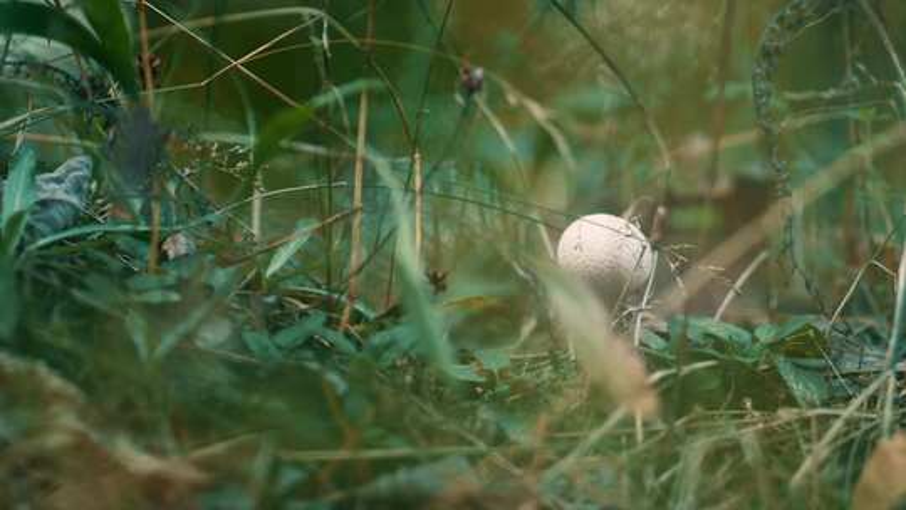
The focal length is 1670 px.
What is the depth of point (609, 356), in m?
0.519
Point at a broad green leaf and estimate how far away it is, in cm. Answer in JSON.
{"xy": [717, 333], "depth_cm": 70.8}
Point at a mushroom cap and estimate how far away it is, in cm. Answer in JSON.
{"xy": [606, 254], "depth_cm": 75.3}
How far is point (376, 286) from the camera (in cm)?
80.0
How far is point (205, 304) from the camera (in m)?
0.606
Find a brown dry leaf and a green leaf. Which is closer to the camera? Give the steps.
Brown dry leaf: pixel (603, 348), depth ≈ 52.3 cm
Green leaf: pixel (301, 119), depth ≈ 62.7 cm
Comparison: 52.3 < 62.7
Answer: brown dry leaf
